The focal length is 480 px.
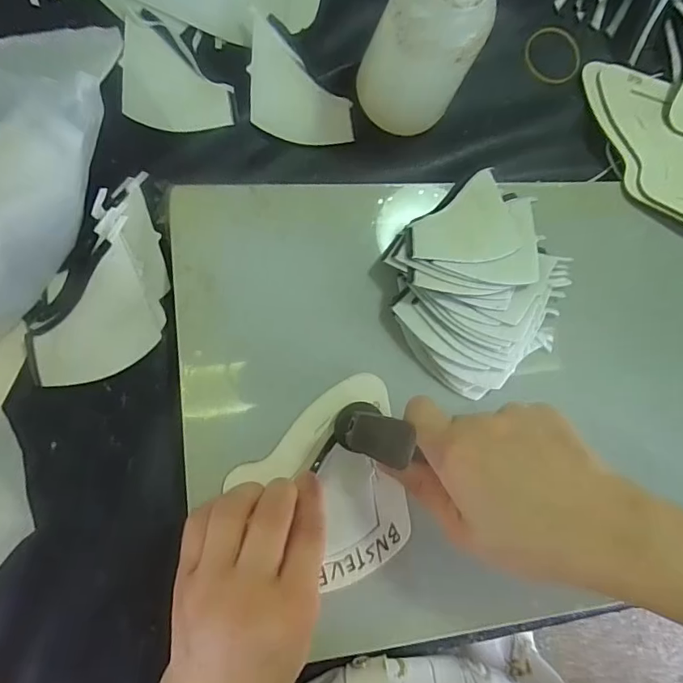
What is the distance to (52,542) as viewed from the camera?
0.281 meters

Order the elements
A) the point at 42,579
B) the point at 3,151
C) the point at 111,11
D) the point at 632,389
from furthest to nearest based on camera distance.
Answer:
the point at 632,389
the point at 111,11
the point at 42,579
the point at 3,151

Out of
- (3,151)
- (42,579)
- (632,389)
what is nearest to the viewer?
(3,151)

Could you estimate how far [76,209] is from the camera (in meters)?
0.275

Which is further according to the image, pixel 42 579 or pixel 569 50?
pixel 569 50

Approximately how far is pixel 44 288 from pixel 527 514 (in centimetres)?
28.9

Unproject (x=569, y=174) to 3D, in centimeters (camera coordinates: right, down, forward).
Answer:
(17.2, -12.6, 36.6)

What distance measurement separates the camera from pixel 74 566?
0.281 meters

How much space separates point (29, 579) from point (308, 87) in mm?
348

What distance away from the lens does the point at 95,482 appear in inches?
11.39

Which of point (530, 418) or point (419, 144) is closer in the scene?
point (530, 418)

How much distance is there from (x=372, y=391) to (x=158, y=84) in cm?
24.0

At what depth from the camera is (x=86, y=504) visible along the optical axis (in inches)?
11.30

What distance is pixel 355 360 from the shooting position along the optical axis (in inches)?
11.88

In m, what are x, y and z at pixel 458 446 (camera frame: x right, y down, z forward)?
(0.055, 0.050, 0.229)

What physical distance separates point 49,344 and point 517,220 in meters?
0.294

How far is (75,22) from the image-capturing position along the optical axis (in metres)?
0.313

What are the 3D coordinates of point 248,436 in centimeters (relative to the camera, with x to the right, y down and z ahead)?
(-5.5, 5.6, 28.6)

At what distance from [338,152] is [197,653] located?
1.005 ft

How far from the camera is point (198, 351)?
0.287 meters

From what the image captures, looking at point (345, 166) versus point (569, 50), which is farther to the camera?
point (569, 50)

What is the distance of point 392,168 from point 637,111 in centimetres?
19.3

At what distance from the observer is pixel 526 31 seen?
0.371m
